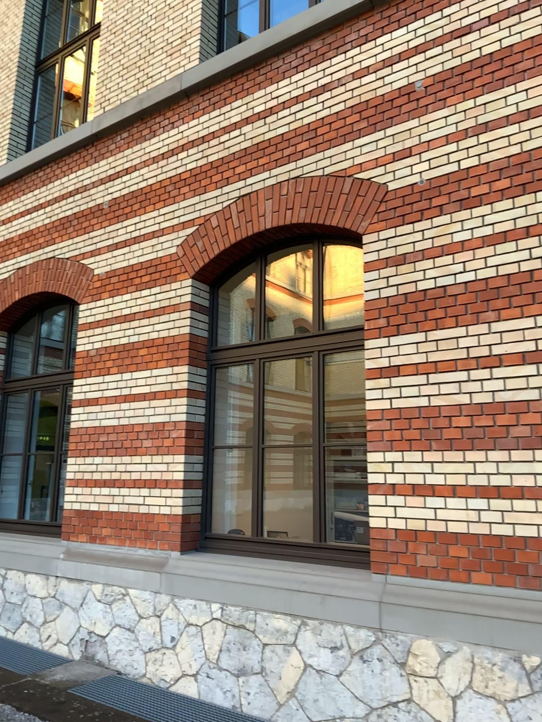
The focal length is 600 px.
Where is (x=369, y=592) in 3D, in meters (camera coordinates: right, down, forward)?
(0.63, 1.50, 3.76)

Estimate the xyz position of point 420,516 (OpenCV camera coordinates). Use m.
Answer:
(0.94, 1.02, 3.76)

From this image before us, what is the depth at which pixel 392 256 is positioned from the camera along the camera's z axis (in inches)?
165

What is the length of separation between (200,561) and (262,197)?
117 inches

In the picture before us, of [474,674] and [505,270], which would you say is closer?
[474,674]

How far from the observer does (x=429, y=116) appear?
4.22 metres

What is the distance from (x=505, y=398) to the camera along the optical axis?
11.8 feet

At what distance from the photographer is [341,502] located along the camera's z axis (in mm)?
4426

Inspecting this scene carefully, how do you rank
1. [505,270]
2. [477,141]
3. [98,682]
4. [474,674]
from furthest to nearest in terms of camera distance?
1. [98,682]
2. [477,141]
3. [505,270]
4. [474,674]

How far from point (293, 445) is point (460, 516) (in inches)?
60.2

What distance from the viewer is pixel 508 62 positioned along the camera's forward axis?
3.91 metres

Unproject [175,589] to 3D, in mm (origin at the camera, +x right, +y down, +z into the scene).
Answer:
(-735, 1832, 4648)

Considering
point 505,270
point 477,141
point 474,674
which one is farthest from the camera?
point 477,141

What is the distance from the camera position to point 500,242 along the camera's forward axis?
12.3 feet

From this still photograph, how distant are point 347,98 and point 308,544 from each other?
3481 mm

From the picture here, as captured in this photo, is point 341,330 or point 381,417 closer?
point 381,417

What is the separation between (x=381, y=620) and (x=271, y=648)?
0.88 metres

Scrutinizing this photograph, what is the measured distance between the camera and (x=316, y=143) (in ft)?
15.7

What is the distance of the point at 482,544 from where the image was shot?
138 inches

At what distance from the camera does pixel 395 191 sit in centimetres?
426

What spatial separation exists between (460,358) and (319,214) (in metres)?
1.62

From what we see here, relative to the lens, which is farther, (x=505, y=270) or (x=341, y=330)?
(x=341, y=330)

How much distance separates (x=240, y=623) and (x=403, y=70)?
420 cm
